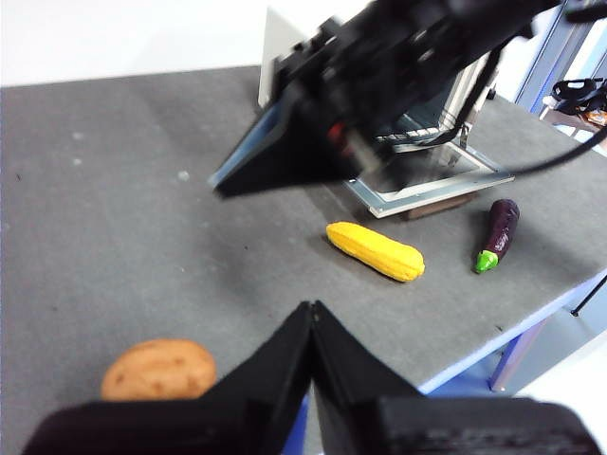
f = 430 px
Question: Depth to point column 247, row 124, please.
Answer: 77.5 cm

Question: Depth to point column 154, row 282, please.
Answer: 49.1 cm

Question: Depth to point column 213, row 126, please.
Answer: 75.3 cm

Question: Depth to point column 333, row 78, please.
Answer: 24.4 cm

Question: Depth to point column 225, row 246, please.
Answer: 54.9 cm

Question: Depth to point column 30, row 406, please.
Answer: 37.2 cm

